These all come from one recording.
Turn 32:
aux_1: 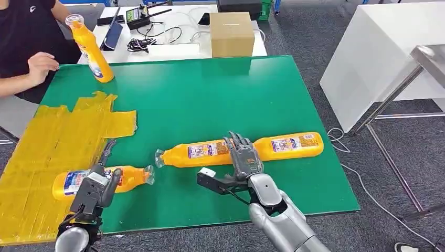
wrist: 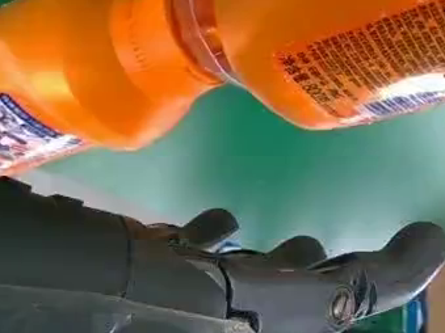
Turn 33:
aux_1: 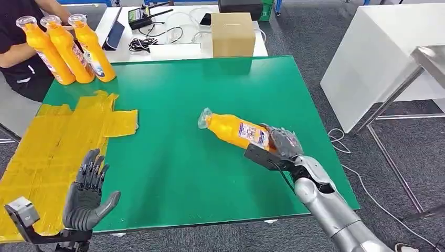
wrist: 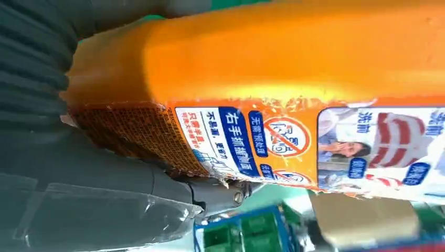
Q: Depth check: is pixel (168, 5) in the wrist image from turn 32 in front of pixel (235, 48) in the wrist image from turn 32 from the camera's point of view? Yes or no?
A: No
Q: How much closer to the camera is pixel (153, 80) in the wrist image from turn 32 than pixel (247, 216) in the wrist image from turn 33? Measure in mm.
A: 2254 millimeters
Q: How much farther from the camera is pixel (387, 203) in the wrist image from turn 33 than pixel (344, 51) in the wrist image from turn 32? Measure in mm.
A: 394 millimeters
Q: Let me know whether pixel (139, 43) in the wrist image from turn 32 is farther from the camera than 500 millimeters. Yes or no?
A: No
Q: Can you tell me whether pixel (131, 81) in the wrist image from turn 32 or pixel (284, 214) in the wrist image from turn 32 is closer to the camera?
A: Pixel (131, 81) in the wrist image from turn 32
